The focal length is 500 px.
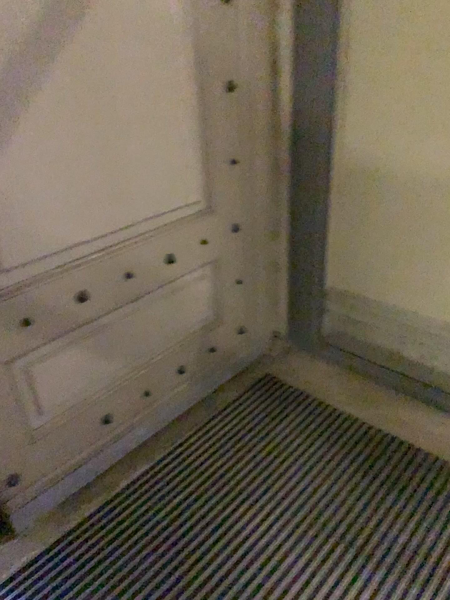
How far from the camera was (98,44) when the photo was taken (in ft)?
4.48

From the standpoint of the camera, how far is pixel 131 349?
1.81 metres

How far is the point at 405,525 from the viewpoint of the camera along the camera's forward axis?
158 cm

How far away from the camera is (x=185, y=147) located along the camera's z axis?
1717mm

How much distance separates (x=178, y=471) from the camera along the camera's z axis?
5.99 ft

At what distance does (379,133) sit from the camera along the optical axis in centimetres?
204

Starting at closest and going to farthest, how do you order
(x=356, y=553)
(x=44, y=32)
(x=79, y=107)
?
(x=44, y=32), (x=79, y=107), (x=356, y=553)

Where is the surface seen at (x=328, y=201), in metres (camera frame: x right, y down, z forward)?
(0.49, -0.43, 2.32)

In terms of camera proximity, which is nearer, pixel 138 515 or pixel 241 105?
pixel 138 515

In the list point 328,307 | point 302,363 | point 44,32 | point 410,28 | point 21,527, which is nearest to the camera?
point 44,32

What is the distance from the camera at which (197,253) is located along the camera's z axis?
191 centimetres

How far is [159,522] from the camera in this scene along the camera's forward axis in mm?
1640

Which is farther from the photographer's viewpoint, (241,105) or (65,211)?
(241,105)

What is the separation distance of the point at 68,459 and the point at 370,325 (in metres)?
1.48

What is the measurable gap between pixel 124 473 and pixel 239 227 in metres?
1.04

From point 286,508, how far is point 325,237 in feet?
4.17

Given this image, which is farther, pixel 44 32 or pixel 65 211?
pixel 65 211

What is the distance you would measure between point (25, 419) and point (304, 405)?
3.63 feet

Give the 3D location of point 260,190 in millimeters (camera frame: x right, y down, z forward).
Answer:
(146, -419, 2008)

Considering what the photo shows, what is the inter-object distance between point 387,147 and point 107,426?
1.56m

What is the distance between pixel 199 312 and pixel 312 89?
38.7 inches

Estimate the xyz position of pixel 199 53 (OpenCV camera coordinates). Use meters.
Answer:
(-0.08, -0.79, 1.64)

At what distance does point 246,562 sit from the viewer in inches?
58.8
